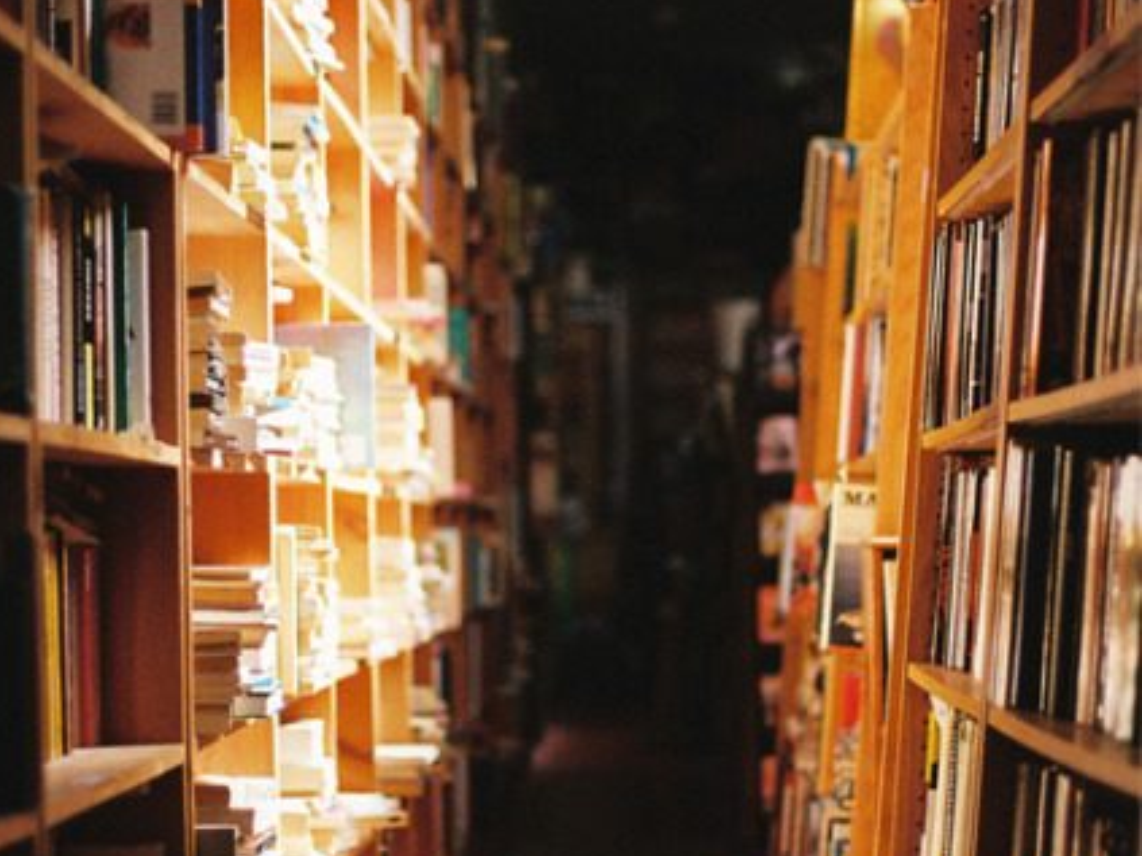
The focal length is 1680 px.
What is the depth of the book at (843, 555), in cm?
336.5
